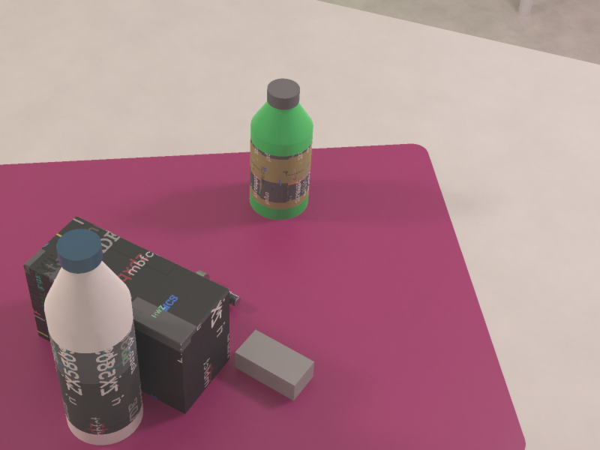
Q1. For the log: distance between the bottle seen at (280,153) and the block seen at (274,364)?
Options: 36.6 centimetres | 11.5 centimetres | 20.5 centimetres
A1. 20.5 centimetres

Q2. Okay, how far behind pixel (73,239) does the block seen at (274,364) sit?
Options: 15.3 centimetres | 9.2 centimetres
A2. 15.3 centimetres

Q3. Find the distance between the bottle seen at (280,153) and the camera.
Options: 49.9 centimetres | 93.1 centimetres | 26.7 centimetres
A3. 93.1 centimetres

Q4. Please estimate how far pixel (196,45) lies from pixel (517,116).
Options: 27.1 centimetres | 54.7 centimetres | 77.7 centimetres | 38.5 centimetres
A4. 38.5 centimetres

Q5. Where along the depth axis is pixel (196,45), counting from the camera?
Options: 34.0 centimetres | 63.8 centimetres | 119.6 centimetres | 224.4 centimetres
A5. 119.6 centimetres

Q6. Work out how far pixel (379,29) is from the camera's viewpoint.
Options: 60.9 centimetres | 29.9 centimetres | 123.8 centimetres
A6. 123.8 centimetres

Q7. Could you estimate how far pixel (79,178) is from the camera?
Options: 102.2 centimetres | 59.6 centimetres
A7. 102.2 centimetres

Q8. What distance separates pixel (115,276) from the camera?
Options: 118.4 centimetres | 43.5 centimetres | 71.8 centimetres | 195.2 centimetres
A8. 71.8 centimetres

